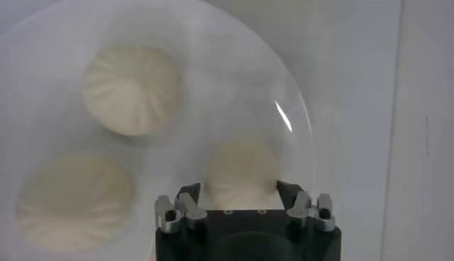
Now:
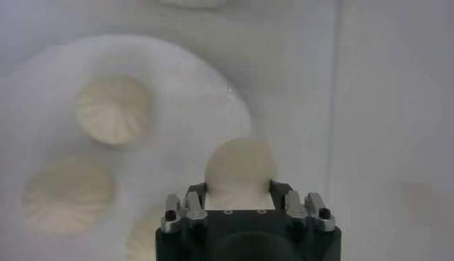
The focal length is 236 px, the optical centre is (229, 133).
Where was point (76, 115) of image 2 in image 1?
[84, 96]
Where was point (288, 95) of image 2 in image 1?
[349, 72]
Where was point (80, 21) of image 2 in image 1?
out of view
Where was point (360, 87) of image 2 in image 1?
[436, 63]
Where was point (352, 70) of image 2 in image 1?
[428, 41]
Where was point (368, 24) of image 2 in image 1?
out of view
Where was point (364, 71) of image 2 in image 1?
[444, 41]
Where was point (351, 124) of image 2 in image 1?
[425, 110]
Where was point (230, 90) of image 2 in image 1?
[282, 63]
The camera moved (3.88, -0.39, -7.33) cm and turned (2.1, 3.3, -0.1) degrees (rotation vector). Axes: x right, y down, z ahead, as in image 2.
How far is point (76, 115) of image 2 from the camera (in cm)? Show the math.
Match in image 1: (84, 96)
Lens distortion: small
Corrected for the turn = (84, 96) rotated by (-2.1, -3.3, 0.1) degrees = (65, 103)
Shift in y = 103 - 115 = -12 px
Pixels from centre = 103 - 133 = -30 px
Depth = (focal length * move down - pixels from centre * move ahead) / shift = (236 * (-0.39) - (-30) * (-7.33)) / (-12) = (-92.04 - 219.9) / (-12) = -311.94 / (-12) = 26.0 cm
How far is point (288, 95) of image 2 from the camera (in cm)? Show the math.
Match in image 1: (349, 72)
Lens distortion: small
Corrected for the turn = (349, 72) rotated by (-2.1, -3.3, 0.1) degrees = (332, 83)
Shift in x = 332 - 288 = 44 px
Pixels from centre = 332 - 229 = 103 px
Depth = (focal length * move right - pixels from centre * move ahead) / shift = (236 * 3.88 - 103 * (-7.33)) / 44 = (915.68 - (-754.99)) / 44 = 1670.67 / 44 = 38.0 cm
